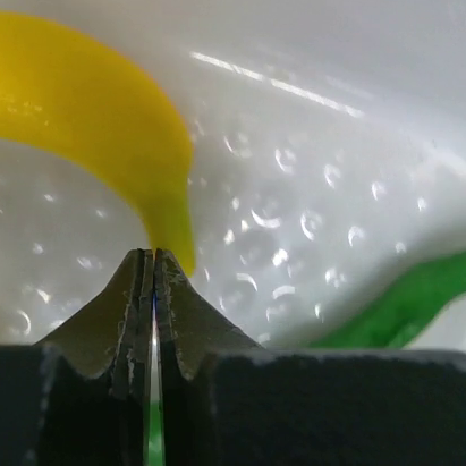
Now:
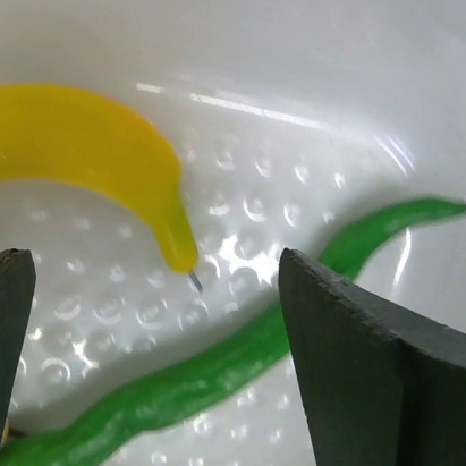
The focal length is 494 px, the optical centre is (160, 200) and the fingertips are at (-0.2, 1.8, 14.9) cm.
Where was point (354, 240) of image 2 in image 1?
[430, 283]
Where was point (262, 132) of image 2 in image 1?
[330, 128]
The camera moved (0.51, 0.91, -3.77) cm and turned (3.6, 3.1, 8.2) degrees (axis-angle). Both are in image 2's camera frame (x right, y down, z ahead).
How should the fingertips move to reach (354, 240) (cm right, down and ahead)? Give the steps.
Match in image 1: (430, 283)
Lens distortion: small
With the camera's turn undone = (430, 283) rotated by (-3.6, -3.1, -8.2) degrees = (410, 275)
Parallax in x = 410 - 354 = 56 px
Pixels from centre = 410 - 160 = 250 px
Depth = (focal length × move right - pixels from centre × move ahead) / parallax = (494 × 0.51 - 250 × (-3.77)) / 56 = (251.94 - (-942.5)) / 56 = 1194.44 / 56 = 21.3 cm
Right of the camera = (x - centre x) × depth / focal length = (354 - 160) × 21.3 / 494 = 8.4 cm
Down from the camera = (y - centre y) × depth / focal length = (240 - 200) × 21.3 / 494 = 1.7 cm
Offset = (right, down, depth) - fingertips = (8.4, 1.7, 21.3) - (-0.2, 1.8, 14.9) = (8.6, -0.1, 6.4) cm
Between the fingers? no
